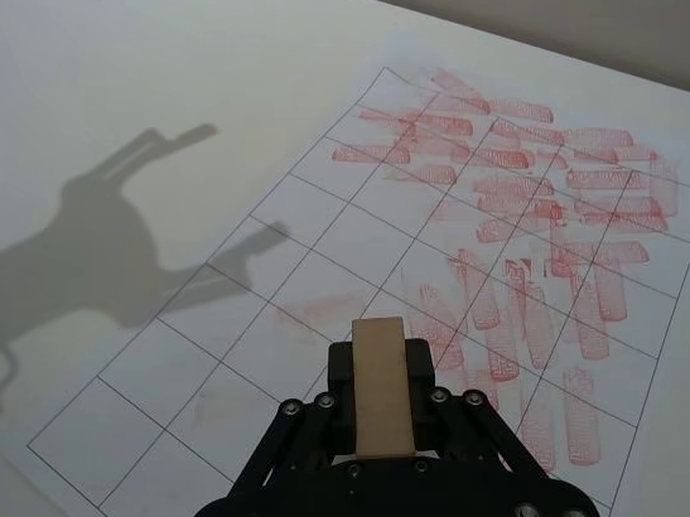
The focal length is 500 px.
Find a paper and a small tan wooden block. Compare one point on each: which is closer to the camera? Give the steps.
Paper: pixel (527, 233), depth ~ 24.4 cm
Small tan wooden block: pixel (385, 435), depth ~ 14.6 cm
Compare the depths: 14.6 < 24.4
Closer: small tan wooden block
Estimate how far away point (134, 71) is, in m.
0.309
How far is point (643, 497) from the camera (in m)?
0.183
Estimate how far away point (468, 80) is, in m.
0.300
